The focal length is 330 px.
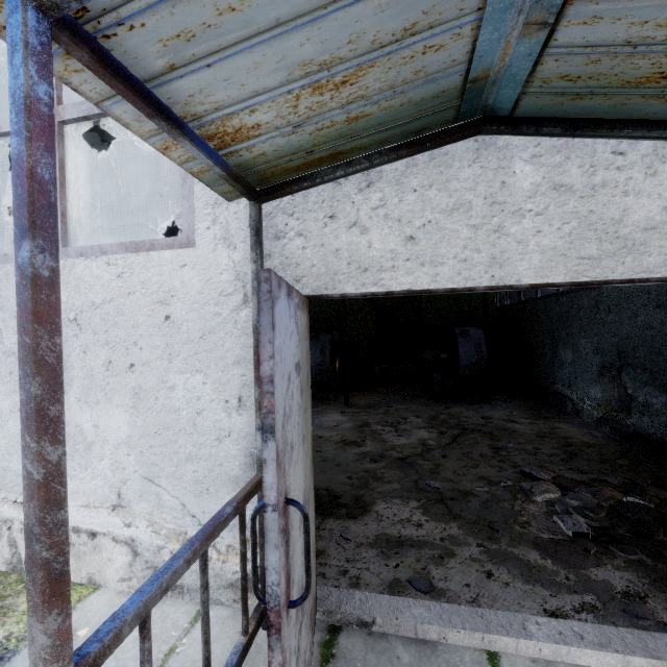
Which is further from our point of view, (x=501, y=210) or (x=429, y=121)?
(x=501, y=210)

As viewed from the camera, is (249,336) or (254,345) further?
(249,336)

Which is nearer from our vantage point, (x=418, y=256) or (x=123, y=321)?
(x=418, y=256)

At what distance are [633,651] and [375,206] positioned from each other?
3121 millimetres

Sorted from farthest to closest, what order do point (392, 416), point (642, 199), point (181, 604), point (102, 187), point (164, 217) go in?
point (164, 217), point (102, 187), point (392, 416), point (181, 604), point (642, 199)

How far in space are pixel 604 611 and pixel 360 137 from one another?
3.47m

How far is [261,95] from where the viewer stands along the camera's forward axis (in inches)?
58.2

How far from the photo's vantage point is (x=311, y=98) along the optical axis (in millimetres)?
1558

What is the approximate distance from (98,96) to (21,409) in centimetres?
122

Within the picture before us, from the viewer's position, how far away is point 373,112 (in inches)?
68.6

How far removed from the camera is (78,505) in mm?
2775

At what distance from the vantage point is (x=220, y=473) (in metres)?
2.49

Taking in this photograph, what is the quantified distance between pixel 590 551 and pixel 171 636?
10.9ft

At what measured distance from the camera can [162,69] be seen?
4.12 ft

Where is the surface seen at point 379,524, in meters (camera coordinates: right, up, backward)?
(0.46, -1.91, -3.33)

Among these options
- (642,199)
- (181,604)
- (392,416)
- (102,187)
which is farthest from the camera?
(102,187)

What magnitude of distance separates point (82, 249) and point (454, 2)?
301cm

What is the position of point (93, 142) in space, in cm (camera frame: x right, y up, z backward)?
(-611, 487, -848)

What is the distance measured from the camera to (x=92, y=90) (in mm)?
1284

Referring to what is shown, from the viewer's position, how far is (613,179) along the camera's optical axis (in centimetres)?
193

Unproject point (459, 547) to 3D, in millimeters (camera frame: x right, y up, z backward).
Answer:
(1111, -1894, -2949)

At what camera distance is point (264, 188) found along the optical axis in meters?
2.25

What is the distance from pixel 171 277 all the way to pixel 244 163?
110cm
